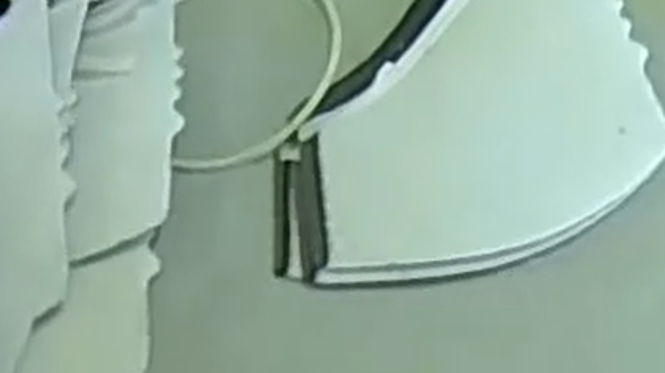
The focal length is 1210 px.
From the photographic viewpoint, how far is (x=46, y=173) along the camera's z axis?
24.6cm

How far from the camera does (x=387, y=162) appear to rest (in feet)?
0.823

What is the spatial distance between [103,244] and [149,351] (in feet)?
0.077

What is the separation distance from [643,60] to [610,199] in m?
0.033

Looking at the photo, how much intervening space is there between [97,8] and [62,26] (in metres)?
0.010

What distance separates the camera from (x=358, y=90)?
0.261 meters

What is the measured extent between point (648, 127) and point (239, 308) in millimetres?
92

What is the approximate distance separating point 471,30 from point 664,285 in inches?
2.68

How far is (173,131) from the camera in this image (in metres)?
0.259

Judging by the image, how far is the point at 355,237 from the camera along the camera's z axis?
0.246m

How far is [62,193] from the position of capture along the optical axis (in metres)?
0.246

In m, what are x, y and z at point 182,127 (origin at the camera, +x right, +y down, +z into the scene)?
(-0.032, -0.013, 0.260)

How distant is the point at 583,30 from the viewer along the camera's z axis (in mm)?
260

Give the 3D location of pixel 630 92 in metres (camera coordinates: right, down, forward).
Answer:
(0.063, -0.020, 0.253)

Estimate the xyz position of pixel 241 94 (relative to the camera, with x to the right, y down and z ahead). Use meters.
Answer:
(-0.020, -0.020, 0.265)

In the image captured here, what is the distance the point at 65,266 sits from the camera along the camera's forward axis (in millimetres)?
243

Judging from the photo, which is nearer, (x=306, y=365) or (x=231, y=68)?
(x=306, y=365)

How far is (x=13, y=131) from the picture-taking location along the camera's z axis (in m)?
0.247

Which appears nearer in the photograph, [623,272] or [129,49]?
[623,272]

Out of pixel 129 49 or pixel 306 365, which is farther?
pixel 129 49

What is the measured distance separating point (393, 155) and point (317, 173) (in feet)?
0.054
